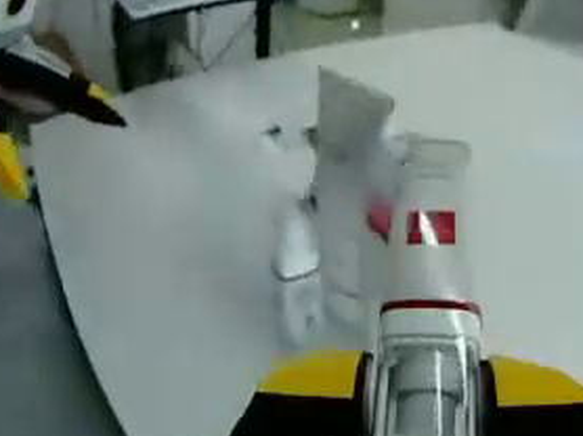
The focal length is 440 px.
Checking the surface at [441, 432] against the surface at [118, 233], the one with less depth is the surface at [441, 432].
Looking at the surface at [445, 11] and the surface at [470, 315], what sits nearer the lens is the surface at [470, 315].
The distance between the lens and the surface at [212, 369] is 31.1 centimetres.
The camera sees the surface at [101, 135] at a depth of 57.4 centimetres.
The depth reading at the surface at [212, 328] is 34.1 centimetres.
